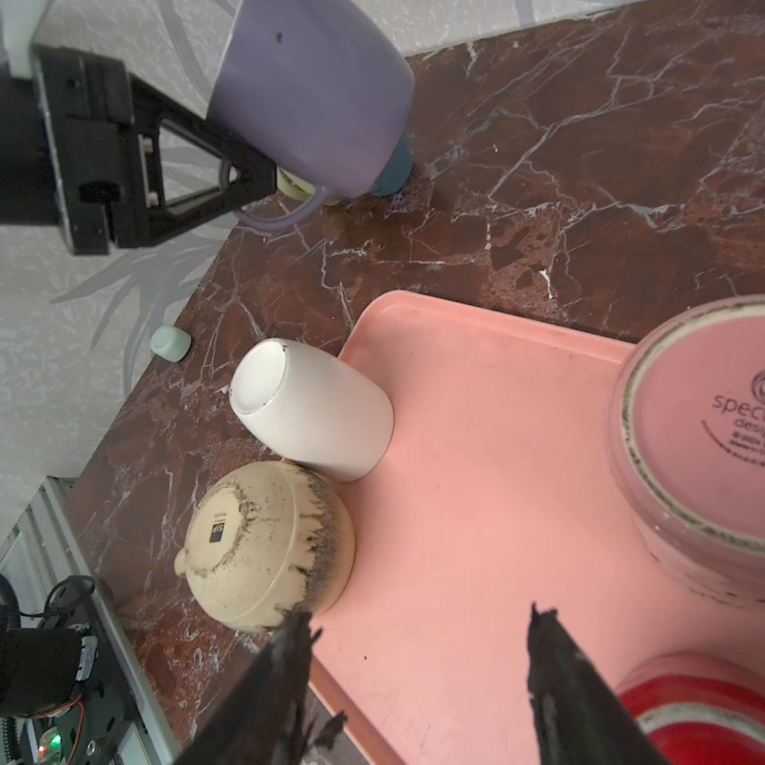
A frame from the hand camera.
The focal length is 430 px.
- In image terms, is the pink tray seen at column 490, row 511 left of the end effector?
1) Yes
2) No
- 2)
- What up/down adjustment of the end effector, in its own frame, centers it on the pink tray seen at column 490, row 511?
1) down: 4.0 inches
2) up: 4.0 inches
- 1)
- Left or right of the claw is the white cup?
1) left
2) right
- 1)
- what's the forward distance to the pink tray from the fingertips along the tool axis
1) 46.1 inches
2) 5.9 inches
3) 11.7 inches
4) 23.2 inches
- 2)
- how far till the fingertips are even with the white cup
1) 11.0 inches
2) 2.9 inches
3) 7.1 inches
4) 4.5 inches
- 3)
